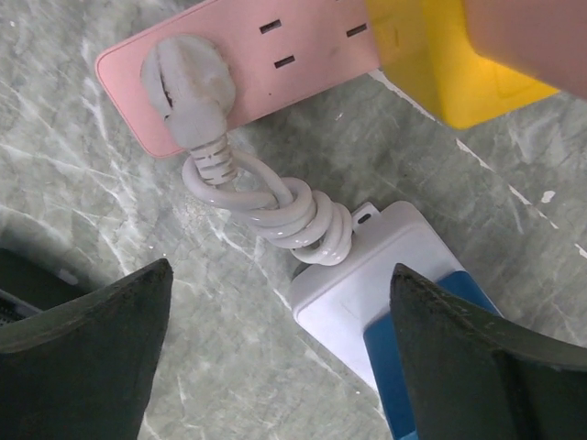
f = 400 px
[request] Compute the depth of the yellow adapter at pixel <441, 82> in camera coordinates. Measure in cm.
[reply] 9.4 cm from the camera.
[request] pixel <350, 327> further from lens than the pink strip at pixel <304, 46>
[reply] Yes
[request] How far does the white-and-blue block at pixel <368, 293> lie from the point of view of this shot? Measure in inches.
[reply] It's 7.4 in away.
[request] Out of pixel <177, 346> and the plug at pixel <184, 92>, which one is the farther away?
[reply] Looks like pixel <177, 346>.
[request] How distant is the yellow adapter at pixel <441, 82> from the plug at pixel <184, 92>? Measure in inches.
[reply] About 3.1 in apart.
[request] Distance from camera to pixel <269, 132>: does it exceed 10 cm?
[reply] Yes
